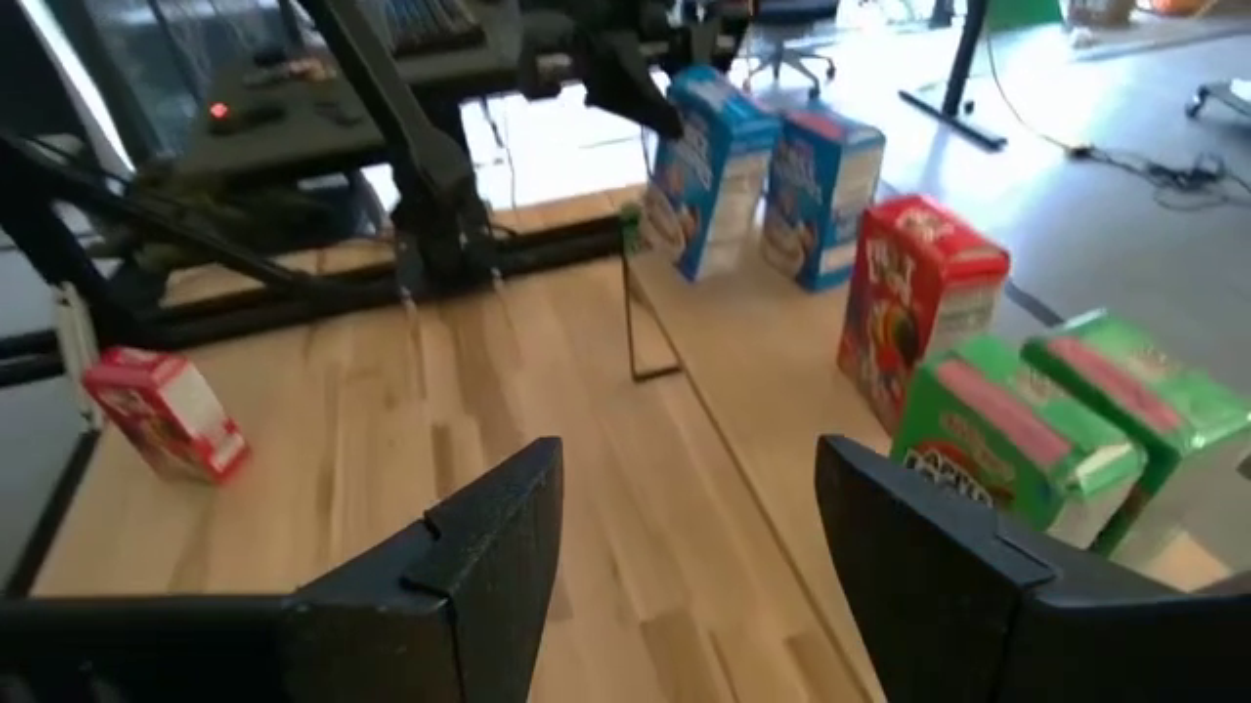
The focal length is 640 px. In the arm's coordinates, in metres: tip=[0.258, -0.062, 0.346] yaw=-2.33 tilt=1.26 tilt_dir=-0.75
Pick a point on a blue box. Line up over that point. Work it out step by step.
Blue box: pixel (710, 172)
Spot straight below the gripper: below the image
Gap right in the image ≈ 0.032 m
Gap up in the image ≈ 0.310 m
Image right, in the arm's axes = (cos(yaw), sin(yaw)) = (cos(-2.33), sin(-2.33)) = (-0.688, -0.725)
Image up, in the arm's axes = (-sin(yaw), cos(yaw)) = (0.725, -0.688)
Move = gap right · image right + gap up · image up = 0.032 · (-0.688, -0.725) + 0.310 · (0.725, -0.688) = (0.203, -0.236) m
New position = tip + move = (0.258, -0.062) + (0.203, -0.236) = (0.461, -0.298) m
Distance to move = √(0.203² + (-0.236)²) = 0.311 m
Lined up before the move (within 0.02 m)? 0.311 ≥ 0.02, so no
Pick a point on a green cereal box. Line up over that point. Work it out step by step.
Green cereal box: pixel (1001, 436)
Spot straight below the gripper: below the image
Gap right in the image ≈ 0.118 m
Gap up in the image ≈ 0.086 m
Image right, in the arm's axes = (cos(yaw), sin(yaw)) = (cos(-2.33), sin(-2.33)) = (-0.688, -0.725)
Image up, in the arm's axes = (-sin(yaw), cos(yaw)) = (0.725, -0.688)
Move = gap right · image right + gap up · image up = 0.118 · (-0.688, -0.725) + 0.086 · (0.725, -0.688) = (-0.019, -0.145) m
New position = tip + move = (0.258, -0.062) + (-0.019, -0.145) = (0.239, -0.207) m
Distance to move = √((-0.019)² + (-0.145)²) = 0.146 m
Lined up before the move (within 0.02 m)? 0.146 ≥ 0.02, so no
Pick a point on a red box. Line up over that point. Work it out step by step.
Red box: pixel (931, 266)
Spot straight below the gripper: below the image
Gap right in the image ≈ 0.131 m
Gap up in the image ≈ 0.197 m
Image right, in the arm's axes = (cos(yaw), sin(yaw)) = (cos(-2.33), sin(-2.33)) = (-0.688, -0.725)
Image up, in the arm's axes = (-sin(yaw), cos(yaw)) = (0.725, -0.688)
Move = gap right · image right + gap up · image up = 0.131 · (-0.688, -0.725) + 0.197 · (0.725, -0.688) = (0.053, -0.231) m
New position = tip + move = (0.258, -0.062) + (0.053, -0.231) = (0.311, -0.293) m
Distance to move = √(0.053² + (-0.231)²) = 0.237 m
Lined up before the move (within 0.02 m)? 0.237 ≥ 0.02, so no
